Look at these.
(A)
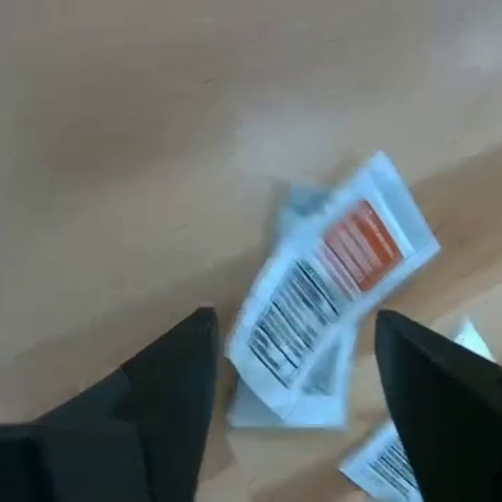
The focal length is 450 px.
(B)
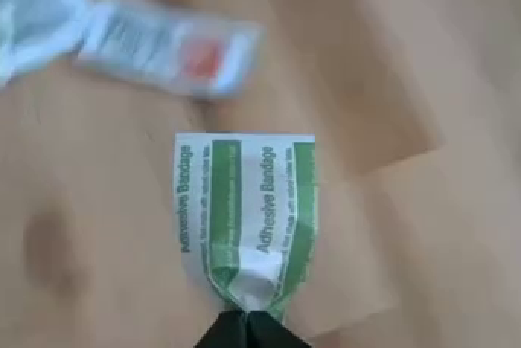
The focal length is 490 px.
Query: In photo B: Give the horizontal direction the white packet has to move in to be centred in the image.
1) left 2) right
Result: 2
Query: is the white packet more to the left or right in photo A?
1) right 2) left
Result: 1
